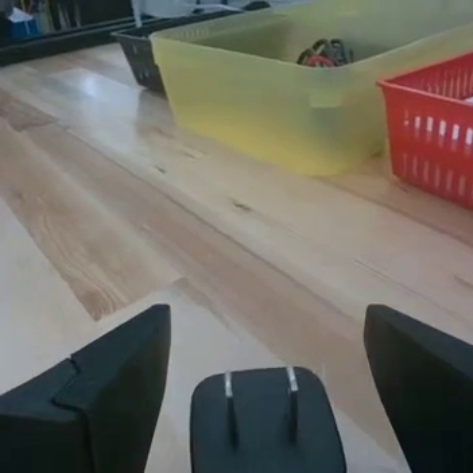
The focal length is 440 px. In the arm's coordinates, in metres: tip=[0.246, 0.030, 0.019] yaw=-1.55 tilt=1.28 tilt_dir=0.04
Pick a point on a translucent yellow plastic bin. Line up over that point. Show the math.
Translucent yellow plastic bin: at (336, 74)
Where the gripper would land: (269, 427)
Error right in the image ~ 0.044 m
Error up in the image ~ 0.157 m
Image right, in the arm's axes = (cos(yaw), sin(yaw)) = (cos(-1.55), sin(-1.55)) = (0.021, -1.000)
Image up, in the arm's axes = (-sin(yaw), cos(yaw)) = (1.000, 0.021)
Move = error right * image right + error up * image up = 0.044 * (0.021, -1.000) + 0.157 * (1.000, 0.021) = (0.158, -0.041) m
Target = tip + move = (0.246, 0.030) + (0.158, -0.041) = (0.404, -0.011) m
Length of the move = sqrt(0.158**2 + (-0.041)**2) = 0.163 m
Lined up already (within 0.02 m)? 0.163 >= 0.02, so no
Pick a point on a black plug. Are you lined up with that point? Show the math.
Black plug: at (266, 430)
Where the gripper would land: (269, 427)
Error right in the image ~ -0.003 m
Error up in the image ~ -0.026 m
Image right, in the arm's axes = (cos(yaw), sin(yaw)) = (cos(-1.55), sin(-1.55)) = (0.021, -1.000)
Image up, in the arm's axes = (-sin(yaw), cos(yaw)) = (1.000, 0.021)
Move = error right * image right + error up * image up = -0.003 * (0.021, -1.000) + (-0.026) * (1.000, 0.021) = (-0.026, 0.002) m
Target = tip + move = (0.246, 0.030) + (-0.026, 0.002) = (0.220, 0.032) m
Length of the move = sqrt((-0.026)**2 + 0.002**2) = 0.026 m
Lined up (within 0.02 m)? 0.026 >= 0.02, so no
